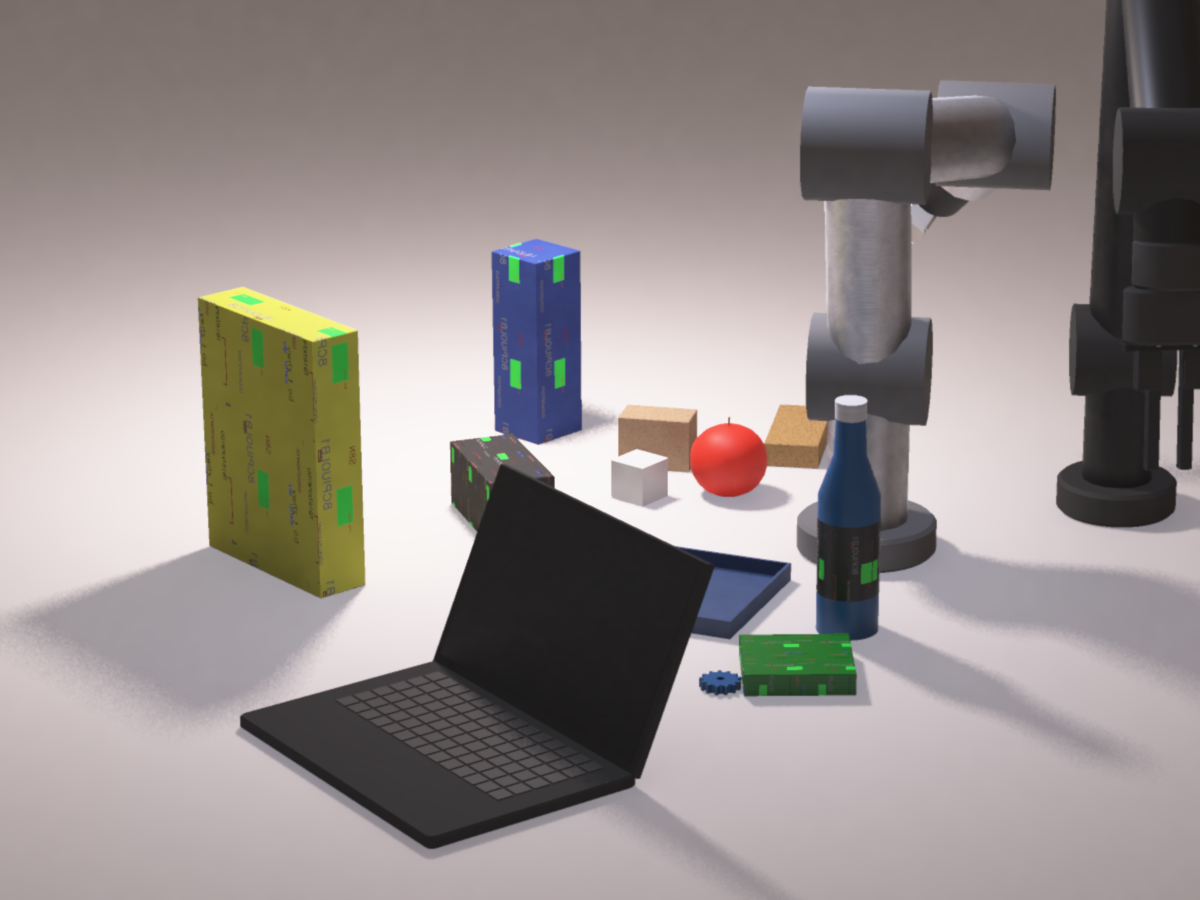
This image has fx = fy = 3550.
Could you estimate how far the laptop at (513, 677) is from the camera?
Options: 3.2 metres | 2.2 metres
3.2 metres

Give me the depth of the box at (797, 665).
Options: 1.9 metres | 3.3 metres
3.3 metres

Camera-to-cube at (639, 478) range?
Options: 3.7 metres | 17.3 metres | 8.0 metres
3.7 metres

How much is the distance from the laptop at (513, 677) to the bottle at (848, 531)? Round it.
0.4 metres

The bottle at (848, 531) is how far from the camera?
Options: 1.0 metres | 2.2 metres | 3.3 metres | 1.5 metres
3.3 metres

From where this photo was taken, how far away is pixel (338, 425)?
Options: 3.4 metres | 10.2 metres | 4.9 metres | 7.1 metres
3.4 metres

